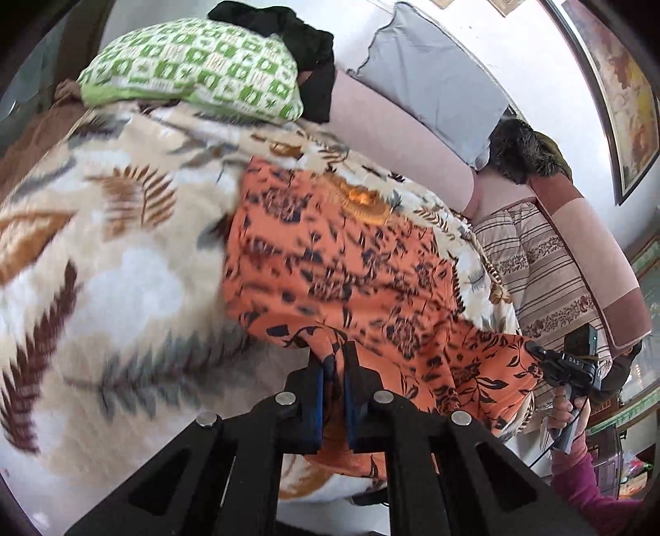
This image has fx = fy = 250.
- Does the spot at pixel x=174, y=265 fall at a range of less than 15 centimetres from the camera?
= No
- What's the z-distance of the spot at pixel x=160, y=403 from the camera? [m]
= 0.159
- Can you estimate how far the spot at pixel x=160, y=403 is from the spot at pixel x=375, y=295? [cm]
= 30.8
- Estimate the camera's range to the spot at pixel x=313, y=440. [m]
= 0.067
